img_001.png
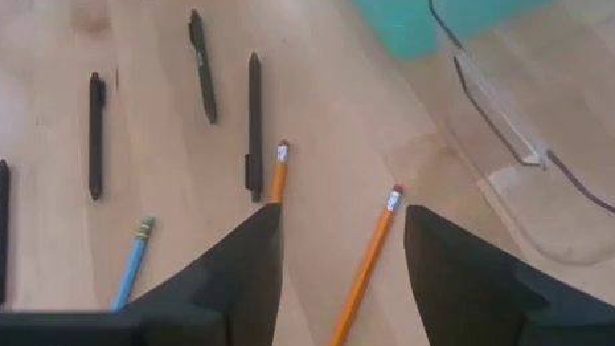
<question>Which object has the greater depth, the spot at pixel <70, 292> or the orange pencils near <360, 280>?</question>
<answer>the spot at pixel <70, 292></answer>
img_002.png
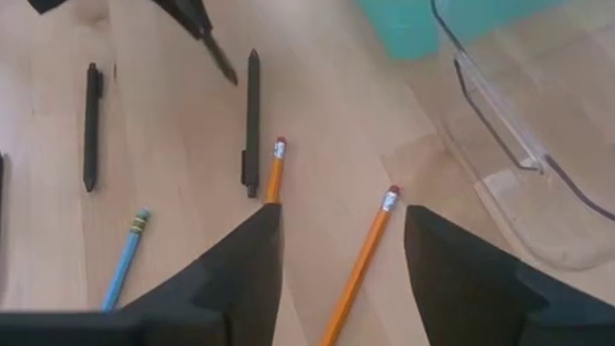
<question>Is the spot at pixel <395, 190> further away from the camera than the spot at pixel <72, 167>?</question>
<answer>no</answer>
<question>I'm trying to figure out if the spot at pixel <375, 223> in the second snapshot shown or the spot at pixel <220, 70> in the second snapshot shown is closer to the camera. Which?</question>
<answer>the spot at pixel <375, 223> in the second snapshot shown</answer>
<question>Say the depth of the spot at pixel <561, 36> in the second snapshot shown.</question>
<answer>329 millimeters</answer>
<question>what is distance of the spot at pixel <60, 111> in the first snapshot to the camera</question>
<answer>415 millimeters</answer>
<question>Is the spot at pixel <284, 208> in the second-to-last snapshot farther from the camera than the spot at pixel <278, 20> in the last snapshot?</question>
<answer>no</answer>
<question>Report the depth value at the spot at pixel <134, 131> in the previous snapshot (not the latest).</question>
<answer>381 millimeters</answer>
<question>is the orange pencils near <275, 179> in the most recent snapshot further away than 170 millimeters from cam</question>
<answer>yes</answer>
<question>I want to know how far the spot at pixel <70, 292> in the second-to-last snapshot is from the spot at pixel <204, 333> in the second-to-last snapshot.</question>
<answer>324 millimeters</answer>
